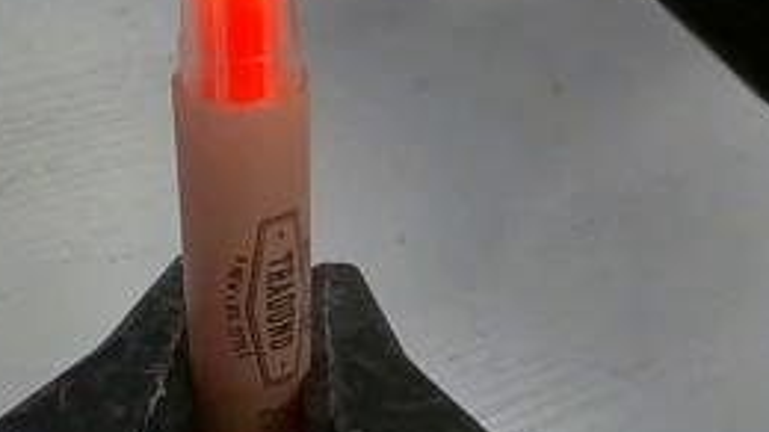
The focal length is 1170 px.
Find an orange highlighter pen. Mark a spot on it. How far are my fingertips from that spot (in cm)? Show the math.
Where the fingertips would meet: at (269, 286), depth ≈ 14.9 cm
Orange highlighter pen: at (238, 87), depth ≈ 8.9 cm
Ahead = object depth − fingertip depth = 8.9 − 14.9 = -6.0 cm
Right of the fingertips ≈ 0.0 cm
Down from the fingertips ≈ -2.2 cm
Total distance = √(ahead² + right² + down²) = √((-6.0)² + 0.0² + (-2.2)²) = 6.4 cm
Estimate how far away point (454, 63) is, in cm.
32.5
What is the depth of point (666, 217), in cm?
33.8
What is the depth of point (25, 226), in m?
0.288
